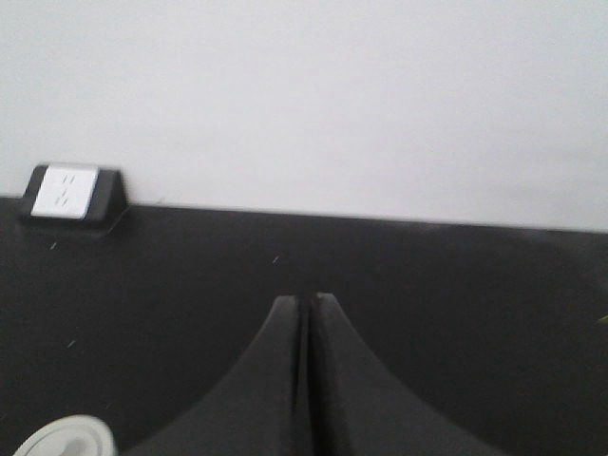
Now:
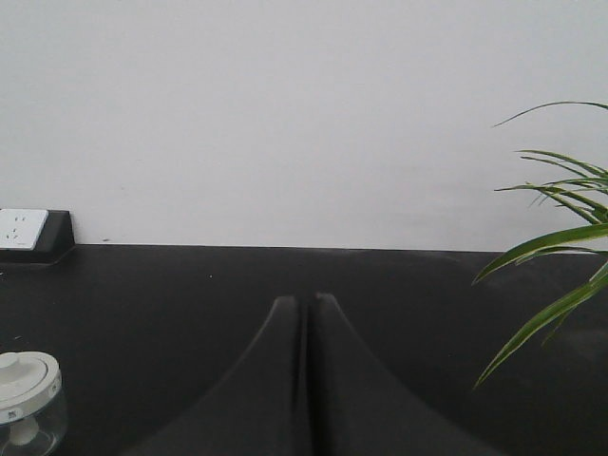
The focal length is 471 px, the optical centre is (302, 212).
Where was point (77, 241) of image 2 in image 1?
[130, 202]
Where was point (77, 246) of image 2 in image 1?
[131, 208]
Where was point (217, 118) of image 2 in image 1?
[285, 69]
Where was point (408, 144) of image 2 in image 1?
[526, 105]
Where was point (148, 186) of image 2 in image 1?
[205, 147]
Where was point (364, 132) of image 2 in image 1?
[470, 89]
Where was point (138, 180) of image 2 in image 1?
[193, 139]
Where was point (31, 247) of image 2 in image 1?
[82, 216]
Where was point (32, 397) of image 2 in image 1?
out of view
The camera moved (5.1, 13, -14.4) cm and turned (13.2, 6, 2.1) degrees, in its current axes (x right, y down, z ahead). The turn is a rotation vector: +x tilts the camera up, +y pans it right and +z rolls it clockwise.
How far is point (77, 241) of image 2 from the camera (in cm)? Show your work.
Same point in image 1: (130, 202)
Lens distortion: small
With the camera's turn undone = (130, 202) rotated by (-13.2, -6, -2.1) degrees = (68, 322)
Parallax in y = 322 − 241 = 81 px
Pixels from centre = 322 − 212 = 110 px
Depth = (focal length × move down − pixels from centre × move ahead) / parallax = (471 × 13 − 110 × (-14.4)) / 81 = (6123 − (-1584)) / 81 = 7707 / 81 = 95.1 cm
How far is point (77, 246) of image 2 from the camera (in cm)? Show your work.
Same point in image 1: (131, 208)
Lens distortion: small
With the camera's turn undone = (131, 208) rotated by (-13.2, -6, -2.1) degrees = (69, 329)
Parallax in y = 329 − 246 = 83 px
Pixels from centre = 329 − 212 = 117 px
Depth = (focal length × move down − pixels from centre × move ahead) / parallax = (471 × 13 − 117 × (-14.4)) / 83 = (6123 − (-1684.8)) / 83 = 7807.8 / 83 = 94.1 cm
